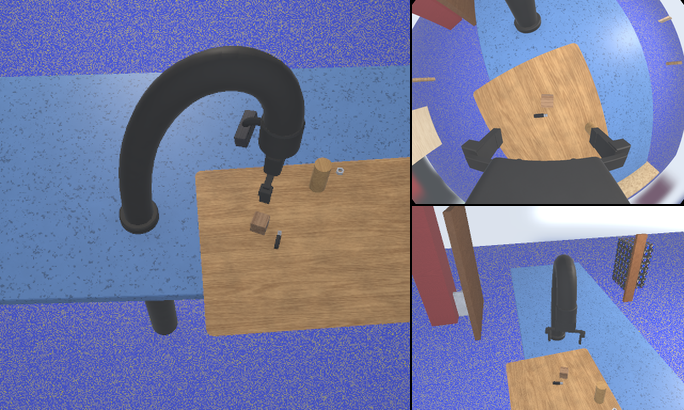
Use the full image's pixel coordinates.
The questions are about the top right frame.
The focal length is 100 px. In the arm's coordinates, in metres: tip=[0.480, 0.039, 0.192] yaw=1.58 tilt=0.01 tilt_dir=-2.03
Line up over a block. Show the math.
Block: at (547, 100)
Where the gripper would land: (546, 106)
Offset right in the image ≈ 0.002 m
Offset up in the image ≈ 0.014 m
Image right, in the arm's axes = (cos(yaw), sin(yaw)) = (cos(1.58), sin(1.58)) = (-0.009, 1.000)
Image up, in the arm's axes = (-sin(yaw), cos(yaw)) = (-1.000, -0.009)
Move = offset right × image right + offset up × image up = 0.002 × (-0.009, 1.000) + 0.014 × (-1.000, -0.009) = (-0.014, 0.002) m
Goal = tip + move = (0.480, 0.039) + (-0.014, 0.002) = (0.466, 0.041) m
Distance to move = √((-0.014)² + 0.002²) = 0.014 m
Lined up before moving (within 0.02 m)? 0.014 < 0.02, so yes
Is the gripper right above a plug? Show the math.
Plug: at (540, 115)
Where the gripper would land: (546, 106)
Offset right in the image ≈ -0.019 m
Offset up in the image ≈ -0.036 m
Image right, in the arm's axes = (cos(yaw), sin(yaw)) = (cos(1.58), sin(1.58)) = (-0.009, 1.000)
Image up, in the arm's axes = (-sin(yaw), cos(yaw)) = (-1.000, -0.009)
Move = offset right × image right + offset up × image up = -0.019 × (-0.009, 1.000) + (-0.036) × (-1.000, -0.009) = (0.036, -0.019) m
Goal = tip + move = (0.480, 0.039) + (0.036, -0.019) = (0.516, 0.020) m
Distance to move = √(0.036² + (-0.019)²) = 0.041 m
Lined up (within 0.02 m)? 0.041 ≥ 0.02, so no
